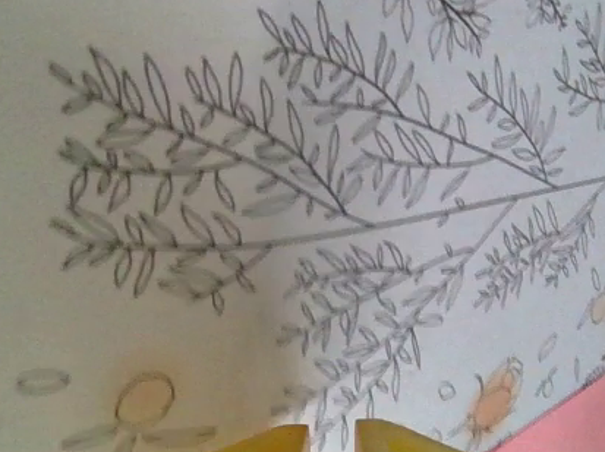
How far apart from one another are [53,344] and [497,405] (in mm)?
108

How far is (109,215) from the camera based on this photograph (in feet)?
0.24

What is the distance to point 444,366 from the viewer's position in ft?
0.40

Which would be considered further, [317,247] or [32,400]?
[317,247]

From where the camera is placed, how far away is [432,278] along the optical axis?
0.11 metres

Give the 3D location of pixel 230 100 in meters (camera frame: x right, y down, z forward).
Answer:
(-0.010, -0.017, 0.078)

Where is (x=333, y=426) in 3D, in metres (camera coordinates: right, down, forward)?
(0.006, 0.037, 0.105)

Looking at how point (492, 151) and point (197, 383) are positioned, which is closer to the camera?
point (197, 383)

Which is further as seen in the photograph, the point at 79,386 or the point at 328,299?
the point at 328,299

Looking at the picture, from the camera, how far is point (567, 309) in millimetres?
148

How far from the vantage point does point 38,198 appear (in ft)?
0.22

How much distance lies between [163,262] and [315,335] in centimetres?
3.2

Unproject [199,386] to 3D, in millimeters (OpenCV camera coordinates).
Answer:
(-15, 24, 86)

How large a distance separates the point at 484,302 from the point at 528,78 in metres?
0.05

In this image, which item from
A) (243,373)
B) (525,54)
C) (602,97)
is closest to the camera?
(243,373)

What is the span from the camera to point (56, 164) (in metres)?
0.07

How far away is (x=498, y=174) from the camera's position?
0.12 meters

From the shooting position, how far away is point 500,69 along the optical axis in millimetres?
110

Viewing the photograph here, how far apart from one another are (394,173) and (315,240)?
0.063ft

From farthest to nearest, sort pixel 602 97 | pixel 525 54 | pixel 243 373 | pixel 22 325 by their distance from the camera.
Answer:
pixel 602 97
pixel 525 54
pixel 243 373
pixel 22 325

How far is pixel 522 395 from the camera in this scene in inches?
5.69

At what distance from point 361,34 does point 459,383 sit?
0.08 m
